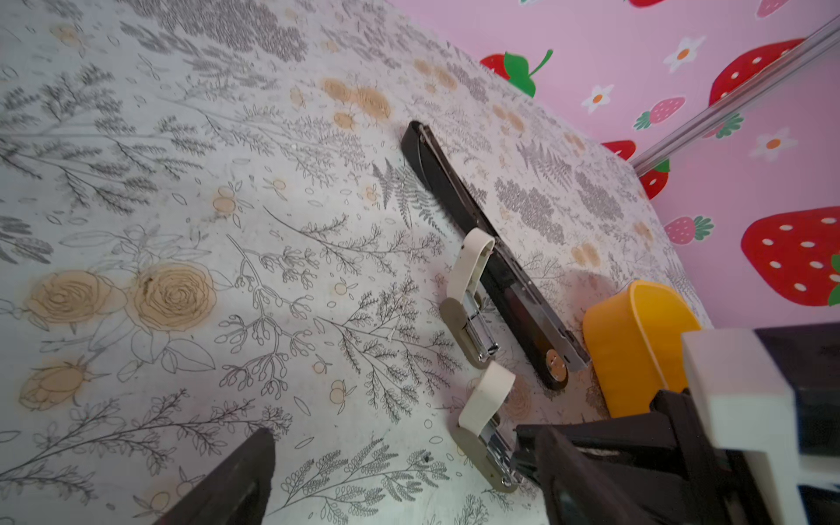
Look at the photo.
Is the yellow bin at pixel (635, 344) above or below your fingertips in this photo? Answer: above
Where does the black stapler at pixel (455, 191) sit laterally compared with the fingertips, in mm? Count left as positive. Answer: -50
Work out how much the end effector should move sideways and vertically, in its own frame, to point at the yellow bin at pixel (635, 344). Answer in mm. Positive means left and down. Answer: -226, 98
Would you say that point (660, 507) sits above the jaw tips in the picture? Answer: no
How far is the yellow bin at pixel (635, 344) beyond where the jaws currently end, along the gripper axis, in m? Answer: 0.163
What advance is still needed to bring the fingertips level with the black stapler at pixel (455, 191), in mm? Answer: 234
